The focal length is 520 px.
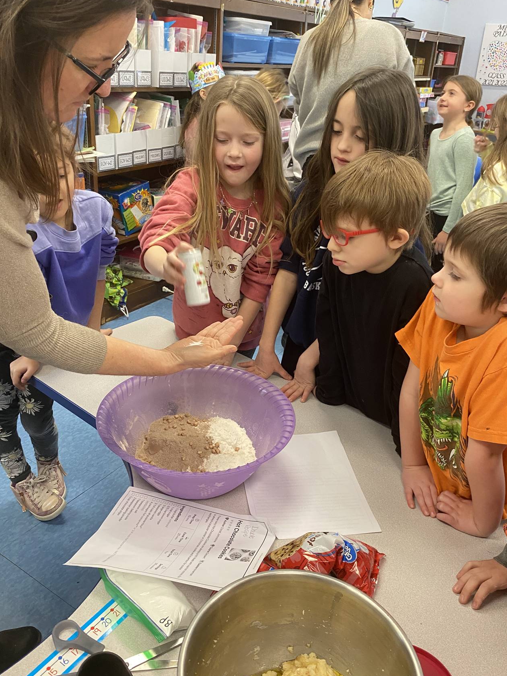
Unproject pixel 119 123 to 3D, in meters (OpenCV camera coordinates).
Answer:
(-0.79, -1.26, 3.02)

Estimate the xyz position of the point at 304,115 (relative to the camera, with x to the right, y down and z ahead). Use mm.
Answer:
(235, -1027, 2379)

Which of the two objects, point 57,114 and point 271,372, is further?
point 271,372

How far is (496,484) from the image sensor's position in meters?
0.94

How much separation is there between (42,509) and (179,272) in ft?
3.93

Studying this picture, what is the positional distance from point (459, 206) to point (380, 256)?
2509 mm

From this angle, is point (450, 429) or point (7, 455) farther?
point (7, 455)

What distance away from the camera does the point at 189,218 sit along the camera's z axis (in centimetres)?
152

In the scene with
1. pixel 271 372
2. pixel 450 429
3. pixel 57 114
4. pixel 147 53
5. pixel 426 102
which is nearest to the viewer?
pixel 57 114

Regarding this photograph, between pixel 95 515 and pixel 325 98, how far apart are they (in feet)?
6.37

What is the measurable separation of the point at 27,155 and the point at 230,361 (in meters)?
0.80

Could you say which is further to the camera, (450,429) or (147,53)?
(147,53)

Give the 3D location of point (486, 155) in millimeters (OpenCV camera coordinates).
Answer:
(1387, -1086, 3098)

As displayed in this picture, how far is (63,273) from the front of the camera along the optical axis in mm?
1632

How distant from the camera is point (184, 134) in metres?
3.24

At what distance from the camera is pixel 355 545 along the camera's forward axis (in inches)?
34.1

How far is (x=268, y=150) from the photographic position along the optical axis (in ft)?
4.91

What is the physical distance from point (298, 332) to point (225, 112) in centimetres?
66

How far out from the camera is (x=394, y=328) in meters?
1.20

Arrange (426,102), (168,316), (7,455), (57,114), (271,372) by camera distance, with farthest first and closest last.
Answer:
(426,102), (168,316), (7,455), (271,372), (57,114)

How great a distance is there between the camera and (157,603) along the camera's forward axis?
78 cm

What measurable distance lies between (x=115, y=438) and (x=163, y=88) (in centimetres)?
275

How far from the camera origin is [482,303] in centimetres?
92
